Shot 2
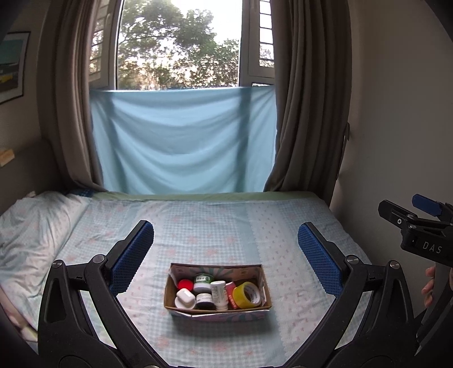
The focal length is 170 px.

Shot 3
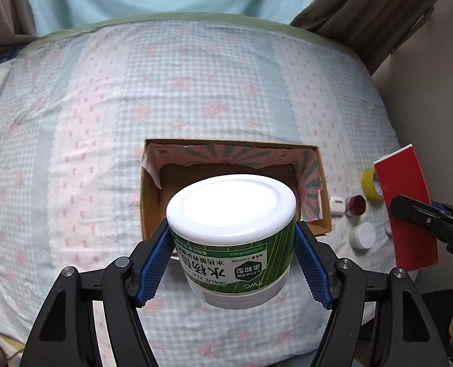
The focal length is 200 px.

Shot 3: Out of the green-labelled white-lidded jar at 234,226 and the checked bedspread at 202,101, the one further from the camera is the checked bedspread.
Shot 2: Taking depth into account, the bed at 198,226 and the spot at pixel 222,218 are 13.3 cm apart.
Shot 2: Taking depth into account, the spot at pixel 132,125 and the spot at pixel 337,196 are 149.1 cm apart.
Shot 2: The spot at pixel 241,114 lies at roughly 106.5 cm from the camera.
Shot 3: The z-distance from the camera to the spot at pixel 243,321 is 34.9 cm.
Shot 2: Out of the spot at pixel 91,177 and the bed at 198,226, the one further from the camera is the spot at pixel 91,177.
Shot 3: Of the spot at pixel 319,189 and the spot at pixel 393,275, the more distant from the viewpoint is the spot at pixel 319,189.
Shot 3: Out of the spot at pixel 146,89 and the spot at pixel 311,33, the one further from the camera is the spot at pixel 311,33.
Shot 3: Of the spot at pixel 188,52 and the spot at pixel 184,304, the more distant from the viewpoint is the spot at pixel 188,52.
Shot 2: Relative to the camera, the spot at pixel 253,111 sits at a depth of 106.4 cm.
